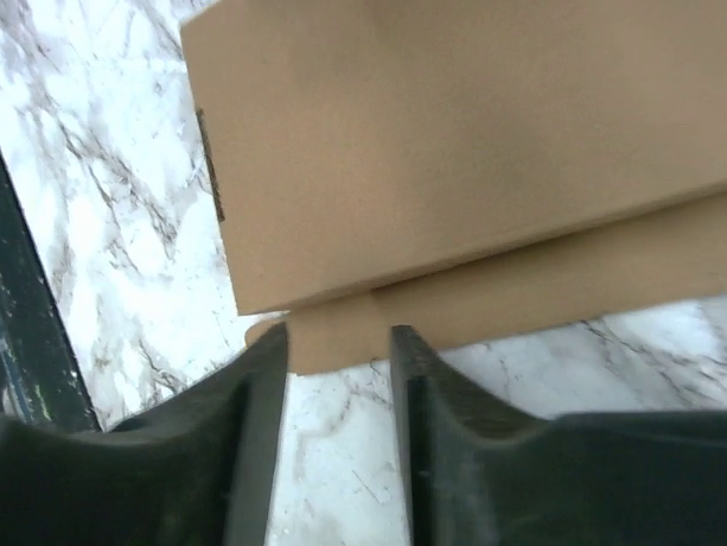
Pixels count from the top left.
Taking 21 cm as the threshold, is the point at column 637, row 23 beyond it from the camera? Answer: no
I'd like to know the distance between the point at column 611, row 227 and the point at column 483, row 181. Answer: 5.2 cm
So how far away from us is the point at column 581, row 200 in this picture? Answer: 13.3 cm
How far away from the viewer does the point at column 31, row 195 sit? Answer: 31.0 cm
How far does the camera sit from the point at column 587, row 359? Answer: 16.4 cm
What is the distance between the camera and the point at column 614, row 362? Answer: 16.0 cm
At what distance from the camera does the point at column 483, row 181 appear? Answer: 14.5 cm
